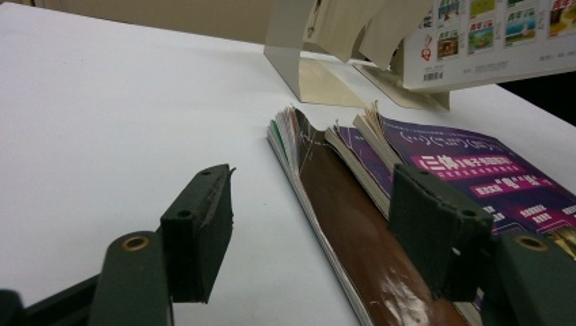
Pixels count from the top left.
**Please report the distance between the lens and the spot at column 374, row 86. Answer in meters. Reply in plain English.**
The camera is 0.398 meters from the spot at column 374, row 86.

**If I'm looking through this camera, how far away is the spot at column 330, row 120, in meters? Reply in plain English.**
Roughly 0.281 meters.

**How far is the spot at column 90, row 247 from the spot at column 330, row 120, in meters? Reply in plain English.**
About 0.215 meters.

